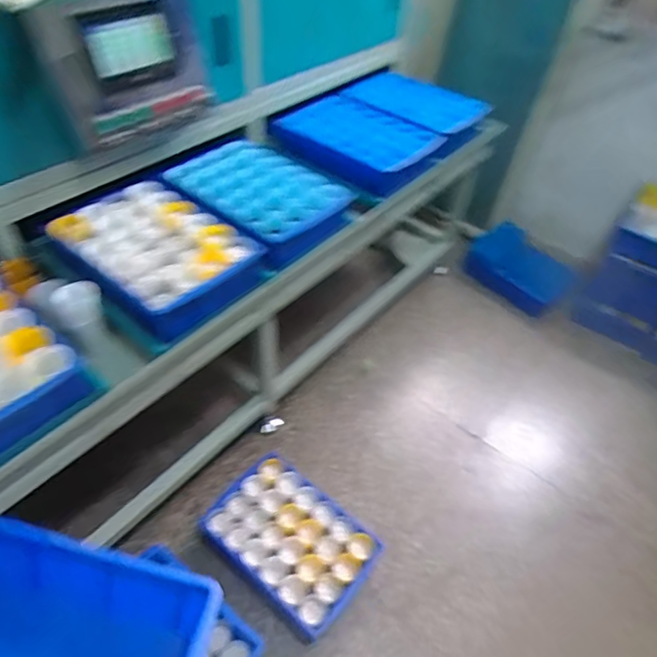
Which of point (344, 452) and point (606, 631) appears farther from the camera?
point (344, 452)

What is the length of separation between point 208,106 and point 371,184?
1.474ft

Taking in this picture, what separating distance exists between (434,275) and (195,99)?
120.9 cm

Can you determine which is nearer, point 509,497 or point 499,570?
point 499,570

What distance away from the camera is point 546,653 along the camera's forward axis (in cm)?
119.0

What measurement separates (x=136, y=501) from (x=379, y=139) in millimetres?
1149

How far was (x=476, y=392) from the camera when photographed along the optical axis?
1701 mm

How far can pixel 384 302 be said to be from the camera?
5.783ft

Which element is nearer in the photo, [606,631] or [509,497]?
[606,631]

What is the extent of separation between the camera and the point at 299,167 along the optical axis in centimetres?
127.1

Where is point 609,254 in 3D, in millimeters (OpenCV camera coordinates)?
(1062, -281, 1894)

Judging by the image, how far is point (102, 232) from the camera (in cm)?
105.4

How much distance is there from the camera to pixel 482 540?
1367 millimetres

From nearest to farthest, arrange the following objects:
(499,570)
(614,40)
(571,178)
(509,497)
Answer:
(499,570)
(509,497)
(614,40)
(571,178)

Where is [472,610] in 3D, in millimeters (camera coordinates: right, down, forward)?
(360, 703, 1250)

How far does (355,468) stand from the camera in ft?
4.96

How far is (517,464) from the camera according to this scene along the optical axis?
151.7 centimetres

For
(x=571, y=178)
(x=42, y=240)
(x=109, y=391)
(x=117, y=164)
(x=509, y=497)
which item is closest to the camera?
(x=109, y=391)

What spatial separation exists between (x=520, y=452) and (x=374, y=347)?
0.58m

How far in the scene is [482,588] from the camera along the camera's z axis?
128.6 cm

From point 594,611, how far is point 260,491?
88.1 cm

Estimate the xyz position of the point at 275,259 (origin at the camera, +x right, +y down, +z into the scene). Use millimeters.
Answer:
(-112, -146, 1061)

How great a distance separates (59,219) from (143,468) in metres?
0.78
